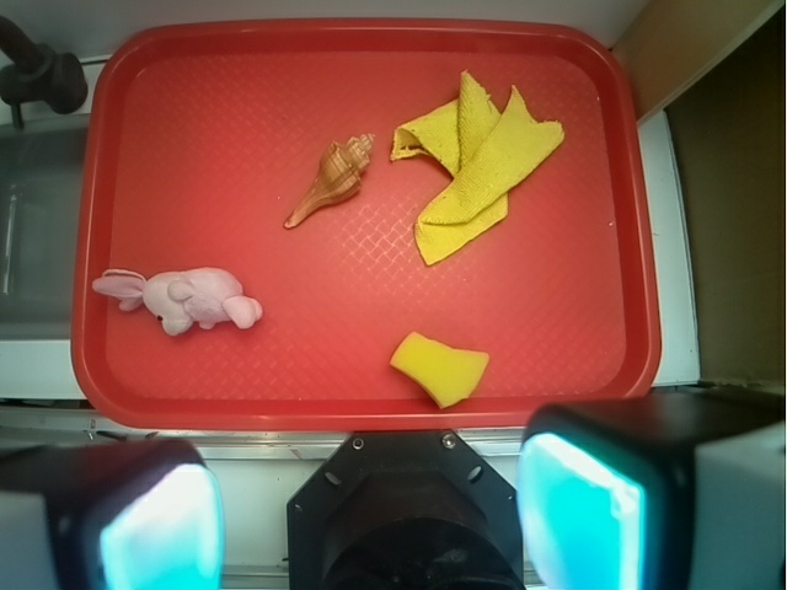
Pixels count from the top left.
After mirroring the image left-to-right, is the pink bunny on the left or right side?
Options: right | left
right
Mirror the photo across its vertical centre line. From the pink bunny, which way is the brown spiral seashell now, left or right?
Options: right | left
left
